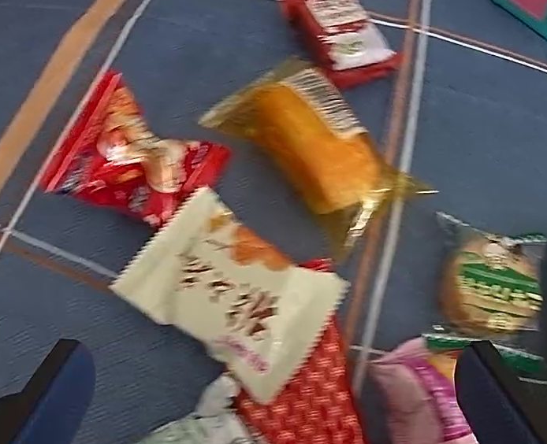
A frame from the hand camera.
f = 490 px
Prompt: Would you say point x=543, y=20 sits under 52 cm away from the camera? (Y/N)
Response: Y

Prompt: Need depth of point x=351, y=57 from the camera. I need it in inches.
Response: around 10.8 in

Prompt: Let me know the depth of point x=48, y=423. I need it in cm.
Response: around 8.1 cm

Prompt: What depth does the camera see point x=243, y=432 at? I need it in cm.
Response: around 17.4 cm

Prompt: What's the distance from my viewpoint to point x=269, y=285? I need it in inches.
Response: around 8.0 in

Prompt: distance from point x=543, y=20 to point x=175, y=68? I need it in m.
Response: around 0.286 m

